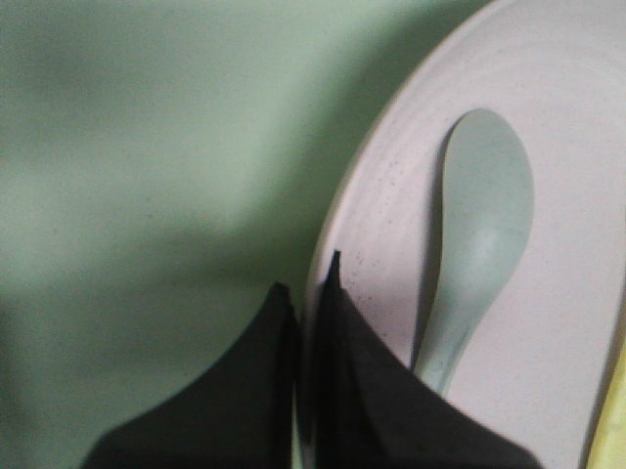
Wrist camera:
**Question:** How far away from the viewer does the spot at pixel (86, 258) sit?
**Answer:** 124mm.

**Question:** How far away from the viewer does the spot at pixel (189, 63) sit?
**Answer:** 139mm.

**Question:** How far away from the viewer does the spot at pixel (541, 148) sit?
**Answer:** 178mm.

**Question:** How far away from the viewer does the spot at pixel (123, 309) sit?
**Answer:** 127mm.

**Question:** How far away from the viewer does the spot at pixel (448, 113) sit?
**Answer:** 154mm.

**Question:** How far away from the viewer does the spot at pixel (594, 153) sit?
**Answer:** 190mm.

